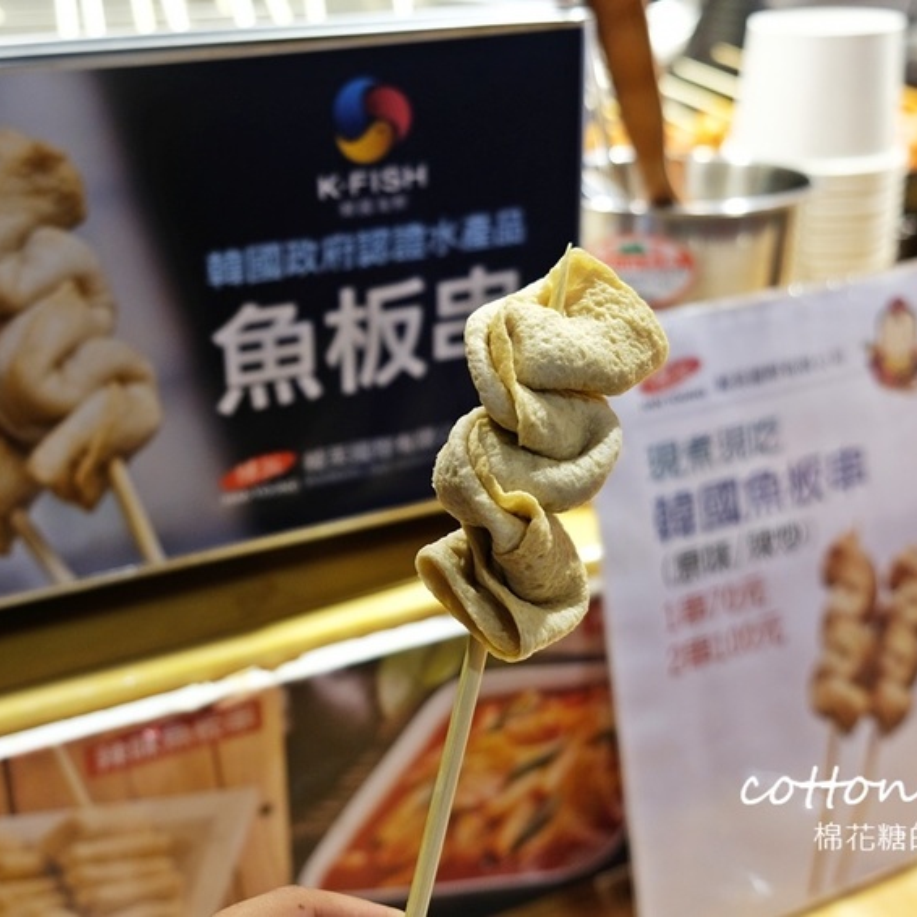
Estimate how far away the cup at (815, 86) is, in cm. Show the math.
Edges: (740, 85), (903, 85)
Real size ≈ 9.9 cm
Apparent size = 903 - 740 = 163 px
Focal length ≈ 1070 px
Distance = focal length · real size / apparent size = 1070 · 9.9 / 163 = 65.0 cm
